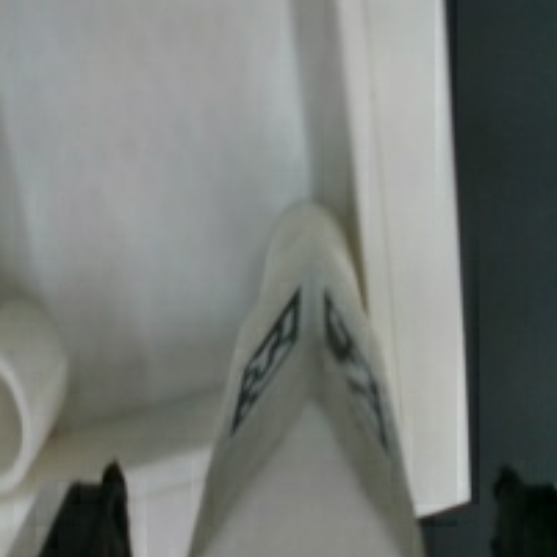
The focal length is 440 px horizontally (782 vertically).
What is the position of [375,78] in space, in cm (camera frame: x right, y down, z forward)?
(2.7, -3.2, 12.3)

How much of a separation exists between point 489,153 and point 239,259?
0.091 meters

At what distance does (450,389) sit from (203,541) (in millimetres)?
90

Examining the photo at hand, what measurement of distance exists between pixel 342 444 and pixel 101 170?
0.122 metres

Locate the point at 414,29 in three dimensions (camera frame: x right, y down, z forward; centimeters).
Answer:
(3.7, -3.8, 11.9)

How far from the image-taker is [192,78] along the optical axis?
0.153m

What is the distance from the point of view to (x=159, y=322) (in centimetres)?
17.0

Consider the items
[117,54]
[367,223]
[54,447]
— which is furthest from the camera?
[54,447]

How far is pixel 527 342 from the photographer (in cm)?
16.4

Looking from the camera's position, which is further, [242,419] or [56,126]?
[56,126]

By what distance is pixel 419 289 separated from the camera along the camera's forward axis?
13.3 centimetres

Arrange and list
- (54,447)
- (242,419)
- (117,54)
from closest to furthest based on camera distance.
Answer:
(242,419) < (117,54) < (54,447)

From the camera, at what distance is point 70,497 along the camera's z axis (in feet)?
0.255

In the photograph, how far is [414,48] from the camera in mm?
120

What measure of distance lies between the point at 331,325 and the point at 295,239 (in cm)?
4.3

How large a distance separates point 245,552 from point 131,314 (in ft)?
0.355

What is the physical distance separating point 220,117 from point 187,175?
0.017m

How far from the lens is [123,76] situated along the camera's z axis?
0.154 meters

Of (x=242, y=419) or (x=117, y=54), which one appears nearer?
(x=242, y=419)

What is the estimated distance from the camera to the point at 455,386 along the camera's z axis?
13.8 centimetres

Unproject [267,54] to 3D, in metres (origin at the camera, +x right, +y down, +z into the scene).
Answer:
(-0.004, -0.043, 0.149)

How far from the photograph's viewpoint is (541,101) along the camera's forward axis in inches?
5.86

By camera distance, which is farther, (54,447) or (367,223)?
(54,447)
